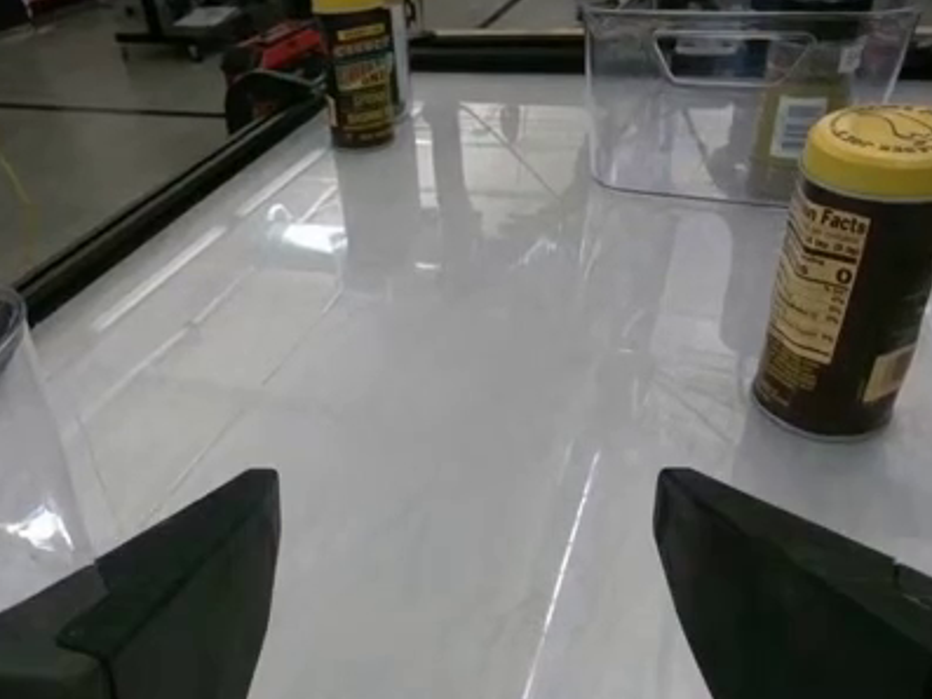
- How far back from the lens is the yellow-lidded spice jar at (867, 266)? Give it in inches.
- 9.3 inches
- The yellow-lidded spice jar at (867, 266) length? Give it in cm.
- 11.5 centimetres
